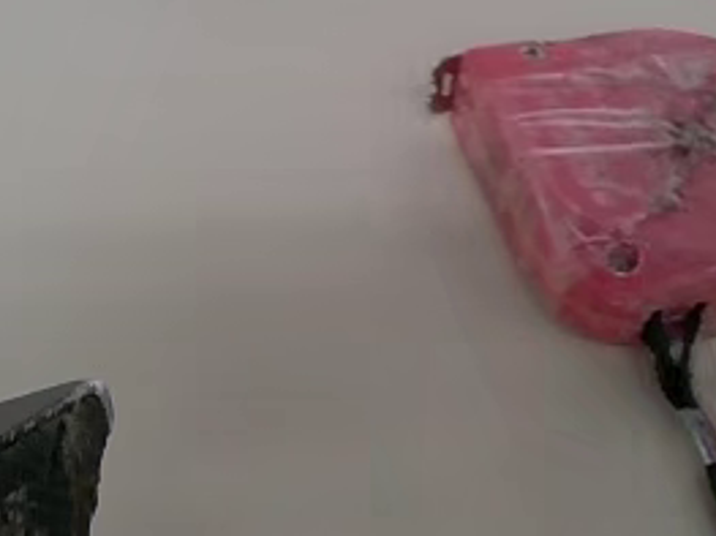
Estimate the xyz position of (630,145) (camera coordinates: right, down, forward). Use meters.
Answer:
(0.041, -0.018, 0.162)

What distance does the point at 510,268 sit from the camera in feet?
0.558

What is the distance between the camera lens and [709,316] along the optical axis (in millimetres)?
157

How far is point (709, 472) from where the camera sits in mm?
145

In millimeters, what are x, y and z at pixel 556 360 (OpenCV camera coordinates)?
(30, 14, 159)

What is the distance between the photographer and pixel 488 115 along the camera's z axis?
171 millimetres

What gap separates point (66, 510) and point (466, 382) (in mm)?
75

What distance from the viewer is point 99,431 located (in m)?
0.101

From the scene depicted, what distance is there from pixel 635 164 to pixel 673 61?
0.95 inches

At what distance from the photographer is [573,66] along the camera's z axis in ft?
0.570

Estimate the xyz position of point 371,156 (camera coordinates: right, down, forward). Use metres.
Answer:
(0.002, -0.018, 0.180)

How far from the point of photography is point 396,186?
177 millimetres

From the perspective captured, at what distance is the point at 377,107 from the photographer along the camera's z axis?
18.6 centimetres

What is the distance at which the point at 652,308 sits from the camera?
6.04 inches
